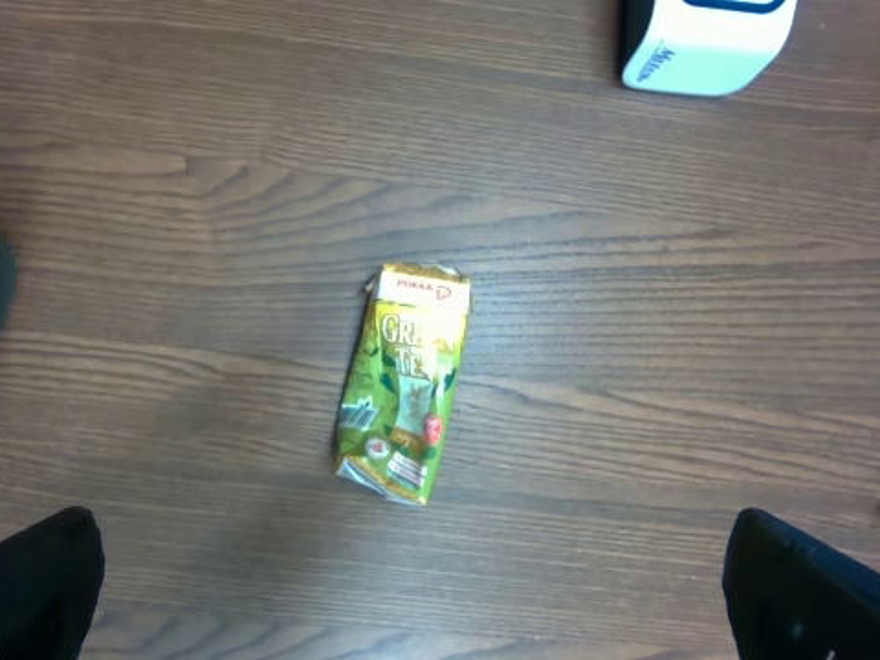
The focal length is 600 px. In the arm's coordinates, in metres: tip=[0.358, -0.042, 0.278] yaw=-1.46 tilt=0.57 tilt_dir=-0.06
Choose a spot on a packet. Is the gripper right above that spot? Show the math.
Packet: at (404, 373)
Where the gripper would land: (353, 435)
Gap right in the picture ≈ 0.027 m
Gap up in the picture ≈ 0.036 m
Picture right, in the arm's axes = (cos(yaw), sin(yaw)) = (cos(-1.46), sin(-1.46)) = (0.111, -0.994)
Picture up, in the arm's axes = (-sin(yaw), cos(yaw)) = (0.994, 0.111)
Move = gap right × picture right + gap up × picture up = 0.027 × (0.111, -0.994) + 0.036 × (0.994, 0.111) = (0.039, -0.023) m
Goal = tip + move = (0.358, -0.042) + (0.039, -0.023) = (0.397, -0.065) m
Length of the move = √(0.039² + (-0.023)²) = 0.045 m
Lined up (within 0.02 m)? 0.045 ≥ 0.02, so no
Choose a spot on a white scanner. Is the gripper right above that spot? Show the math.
White scanner: at (701, 44)
Where the gripper would land: (353, 435)
Gap right in the picture ≈ 0.208 m
Gap up in the picture ≈ 0.241 m
Picture right, in the arm's axes = (cos(yaw), sin(yaw)) = (cos(-1.46), sin(-1.46)) = (0.111, -0.994)
Picture up, in the arm's axes = (-sin(yaw), cos(yaw)) = (0.994, 0.111)
Move = gap right × picture right + gap up × picture up = 0.208 × (0.111, -0.994) + 0.241 × (0.994, 0.111) = (0.263, -0.180) m
Goal = tip + move = (0.358, -0.042) + (0.263, -0.180) = (0.621, -0.222) m
Length of the move = √(0.263² + (-0.180)²) = 0.319 m
Lined up (within 0.02 m)? 0.319 ≥ 0.02, so no
